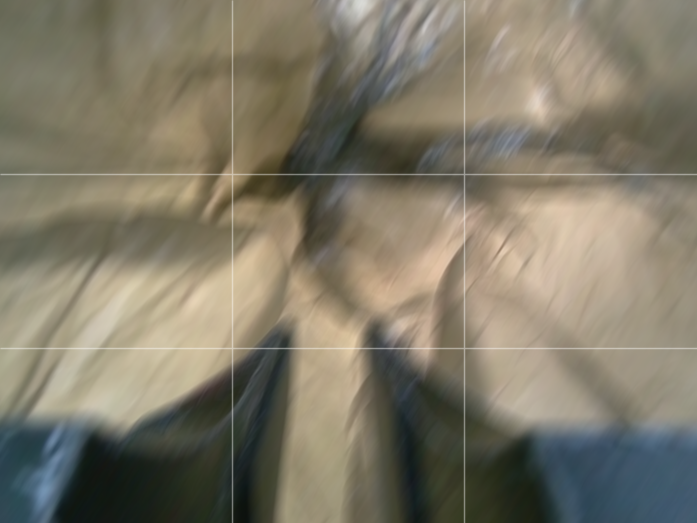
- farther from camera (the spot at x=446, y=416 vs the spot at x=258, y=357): The spot at x=258, y=357.
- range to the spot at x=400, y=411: 3.2 inches.
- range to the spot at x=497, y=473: 1.5 inches.
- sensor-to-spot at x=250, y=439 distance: 2.9 inches.
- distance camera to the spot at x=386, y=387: 3.7 inches.
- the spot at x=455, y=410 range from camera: 3.2 inches.
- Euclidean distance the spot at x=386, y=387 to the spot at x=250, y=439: 1.3 inches.
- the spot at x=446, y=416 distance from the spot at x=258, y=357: 1.9 inches.
